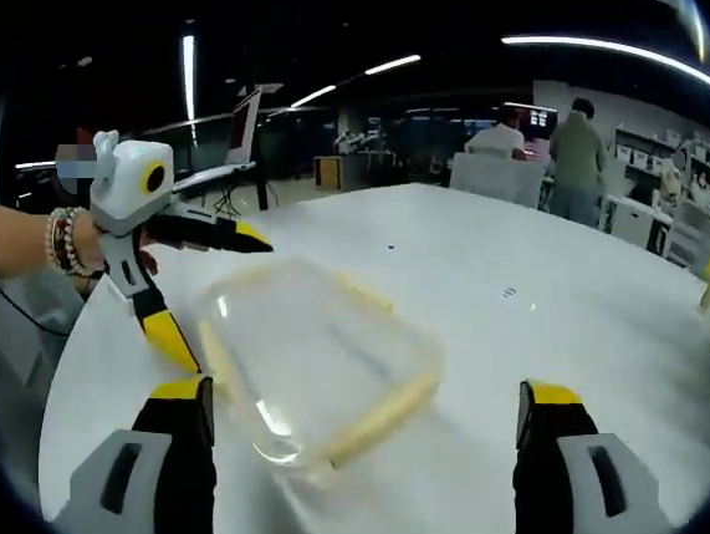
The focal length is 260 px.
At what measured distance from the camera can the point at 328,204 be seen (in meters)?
0.780

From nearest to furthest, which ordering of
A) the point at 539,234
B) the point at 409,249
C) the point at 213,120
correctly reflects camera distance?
the point at 409,249 → the point at 539,234 → the point at 213,120

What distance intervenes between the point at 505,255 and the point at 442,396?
0.312 m

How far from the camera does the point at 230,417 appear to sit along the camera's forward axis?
164 mm

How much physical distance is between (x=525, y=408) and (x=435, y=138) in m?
5.409

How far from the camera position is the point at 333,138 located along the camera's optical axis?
548.4 cm

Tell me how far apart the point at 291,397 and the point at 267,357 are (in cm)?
5.4

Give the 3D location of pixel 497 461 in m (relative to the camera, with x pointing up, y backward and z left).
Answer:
(-0.128, -0.119, -0.093)

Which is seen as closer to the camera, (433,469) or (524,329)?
(433,469)

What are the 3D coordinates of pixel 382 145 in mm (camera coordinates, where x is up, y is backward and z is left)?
(2579, -5132, -568)

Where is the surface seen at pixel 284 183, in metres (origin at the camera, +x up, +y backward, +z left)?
(1.855, -5.519, 1.582)

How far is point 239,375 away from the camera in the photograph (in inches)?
8.01

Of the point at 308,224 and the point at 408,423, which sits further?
the point at 308,224

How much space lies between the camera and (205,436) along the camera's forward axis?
65 millimetres

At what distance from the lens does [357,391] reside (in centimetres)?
19.0

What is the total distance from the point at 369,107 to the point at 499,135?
4.039 meters

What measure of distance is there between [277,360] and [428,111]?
5520 millimetres

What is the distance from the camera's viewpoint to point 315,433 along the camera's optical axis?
15.6 cm

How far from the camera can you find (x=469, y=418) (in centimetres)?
15.5

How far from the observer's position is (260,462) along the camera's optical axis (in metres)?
0.132

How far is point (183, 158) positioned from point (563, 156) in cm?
647.5

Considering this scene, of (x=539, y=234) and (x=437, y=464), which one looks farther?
(x=539, y=234)

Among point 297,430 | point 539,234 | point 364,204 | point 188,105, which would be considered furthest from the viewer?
point 188,105
